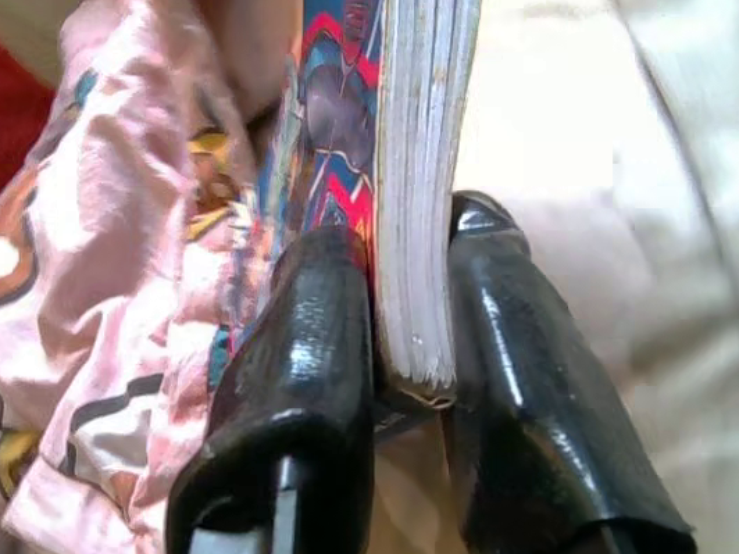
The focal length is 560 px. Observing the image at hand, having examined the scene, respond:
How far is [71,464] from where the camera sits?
28.5cm

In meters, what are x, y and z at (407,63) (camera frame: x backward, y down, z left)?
(-0.070, -0.026, -0.005)

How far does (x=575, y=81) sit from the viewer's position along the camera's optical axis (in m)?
0.172

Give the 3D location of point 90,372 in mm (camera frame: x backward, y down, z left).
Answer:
(-313, 54, 155)

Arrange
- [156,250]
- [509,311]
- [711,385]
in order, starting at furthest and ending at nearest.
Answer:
[156,250], [711,385], [509,311]

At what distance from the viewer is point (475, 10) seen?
6.8 cm

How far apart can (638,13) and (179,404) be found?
246 millimetres

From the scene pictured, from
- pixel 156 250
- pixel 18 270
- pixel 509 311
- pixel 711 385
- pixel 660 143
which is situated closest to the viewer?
pixel 509 311

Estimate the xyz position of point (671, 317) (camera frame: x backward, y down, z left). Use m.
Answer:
(-0.127, 0.009, -0.070)

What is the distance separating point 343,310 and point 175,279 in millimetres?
269

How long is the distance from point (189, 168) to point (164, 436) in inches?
5.81

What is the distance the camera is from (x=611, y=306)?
0.449ft

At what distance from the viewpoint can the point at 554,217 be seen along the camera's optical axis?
0.158 meters

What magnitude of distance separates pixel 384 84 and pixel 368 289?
0.026 metres

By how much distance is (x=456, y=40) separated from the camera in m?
0.069

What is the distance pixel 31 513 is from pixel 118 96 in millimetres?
239

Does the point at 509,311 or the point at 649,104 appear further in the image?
the point at 649,104

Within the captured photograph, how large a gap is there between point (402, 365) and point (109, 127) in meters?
0.337

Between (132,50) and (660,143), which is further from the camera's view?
(132,50)

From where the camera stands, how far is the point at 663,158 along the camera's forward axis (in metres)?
0.141

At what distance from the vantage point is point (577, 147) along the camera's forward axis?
162mm

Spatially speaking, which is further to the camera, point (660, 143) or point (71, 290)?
point (71, 290)

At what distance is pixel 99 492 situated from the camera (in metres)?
0.277
